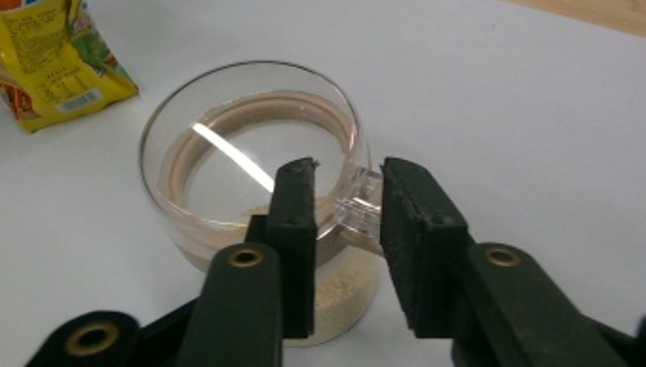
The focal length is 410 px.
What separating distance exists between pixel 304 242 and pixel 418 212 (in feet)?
0.075

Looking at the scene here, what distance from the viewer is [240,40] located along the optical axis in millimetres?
370

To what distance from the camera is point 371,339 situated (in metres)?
0.196

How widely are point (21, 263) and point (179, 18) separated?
272mm

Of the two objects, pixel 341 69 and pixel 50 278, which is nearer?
pixel 50 278

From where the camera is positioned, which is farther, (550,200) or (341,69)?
(341,69)

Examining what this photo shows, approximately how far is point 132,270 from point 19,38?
174 millimetres

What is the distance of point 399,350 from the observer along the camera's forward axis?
19.1 centimetres

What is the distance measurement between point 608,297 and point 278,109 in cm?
17.2

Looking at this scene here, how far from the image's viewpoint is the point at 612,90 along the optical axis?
0.269 m

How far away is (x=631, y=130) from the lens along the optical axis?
0.247m

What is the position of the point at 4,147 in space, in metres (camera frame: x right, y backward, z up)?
(-0.255, -0.324, 0.029)

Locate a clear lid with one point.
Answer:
[228,149]

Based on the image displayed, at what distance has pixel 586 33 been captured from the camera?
30.9 centimetres

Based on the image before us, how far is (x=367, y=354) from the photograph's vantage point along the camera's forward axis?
192mm

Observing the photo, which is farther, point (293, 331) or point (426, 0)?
point (426, 0)

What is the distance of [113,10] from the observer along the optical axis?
439 mm

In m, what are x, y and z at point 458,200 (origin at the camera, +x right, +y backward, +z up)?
(0.077, -0.235, -0.010)
